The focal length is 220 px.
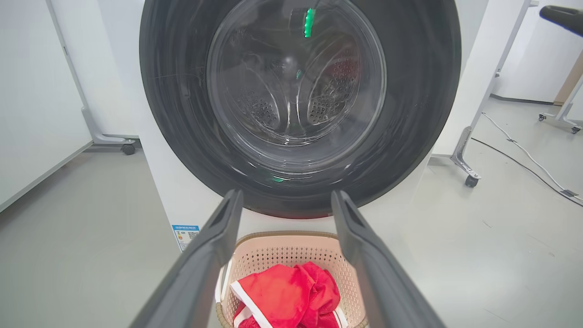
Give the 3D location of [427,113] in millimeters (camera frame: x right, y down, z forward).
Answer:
(210, -99, 345)

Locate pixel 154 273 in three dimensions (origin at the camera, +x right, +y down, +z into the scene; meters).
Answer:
(-0.365, 0.252, 0.566)

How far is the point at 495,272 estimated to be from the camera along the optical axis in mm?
636

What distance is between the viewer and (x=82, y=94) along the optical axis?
91.1 cm

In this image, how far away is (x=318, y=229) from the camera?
1.809 feet

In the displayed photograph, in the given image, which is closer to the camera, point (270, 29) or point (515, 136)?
point (270, 29)

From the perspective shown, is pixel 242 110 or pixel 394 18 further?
pixel 242 110

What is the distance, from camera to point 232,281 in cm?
45.6

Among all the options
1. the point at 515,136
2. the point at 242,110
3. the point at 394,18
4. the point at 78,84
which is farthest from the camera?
the point at 515,136

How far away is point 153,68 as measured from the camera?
320mm

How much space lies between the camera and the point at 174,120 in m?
0.368

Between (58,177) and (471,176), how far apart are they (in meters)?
1.817

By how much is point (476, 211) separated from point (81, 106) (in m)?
1.718

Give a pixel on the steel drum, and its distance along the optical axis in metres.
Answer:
[291,100], 0.416 metres

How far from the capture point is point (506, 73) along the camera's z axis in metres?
2.577

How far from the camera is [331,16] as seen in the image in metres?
0.324

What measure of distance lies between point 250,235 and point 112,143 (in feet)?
3.272

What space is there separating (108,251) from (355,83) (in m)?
0.770
